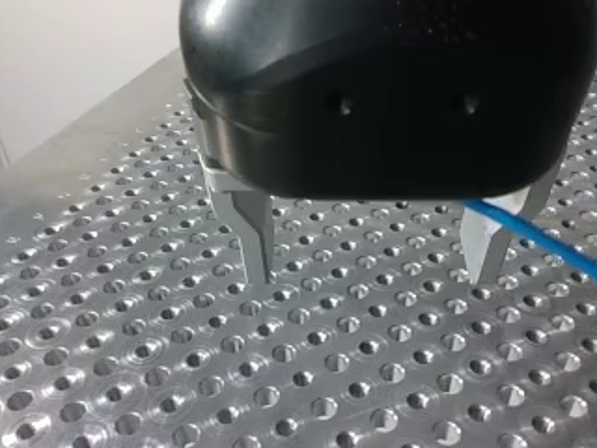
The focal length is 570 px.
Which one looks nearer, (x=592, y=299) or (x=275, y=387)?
(x=275, y=387)

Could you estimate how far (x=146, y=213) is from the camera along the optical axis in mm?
288

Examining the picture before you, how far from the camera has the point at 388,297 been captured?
229 millimetres

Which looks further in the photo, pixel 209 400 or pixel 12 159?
pixel 12 159

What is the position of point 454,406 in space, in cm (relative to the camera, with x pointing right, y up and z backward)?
(5.2, -6.0, -18.5)

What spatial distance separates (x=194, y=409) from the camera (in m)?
0.188

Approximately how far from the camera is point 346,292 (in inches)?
9.18

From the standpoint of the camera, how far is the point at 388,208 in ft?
0.932

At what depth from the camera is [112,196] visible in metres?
0.302

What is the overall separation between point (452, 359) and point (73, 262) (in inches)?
6.60

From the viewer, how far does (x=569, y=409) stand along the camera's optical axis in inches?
7.15

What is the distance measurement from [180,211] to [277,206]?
49 millimetres

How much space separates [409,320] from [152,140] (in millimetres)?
213

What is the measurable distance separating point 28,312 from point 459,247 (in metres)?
0.184

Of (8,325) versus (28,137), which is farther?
(28,137)

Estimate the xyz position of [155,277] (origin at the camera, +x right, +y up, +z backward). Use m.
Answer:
(-0.061, -0.023, -0.247)

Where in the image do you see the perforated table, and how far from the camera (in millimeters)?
(116, 374), 203 millimeters

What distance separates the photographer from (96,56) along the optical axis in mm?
1393
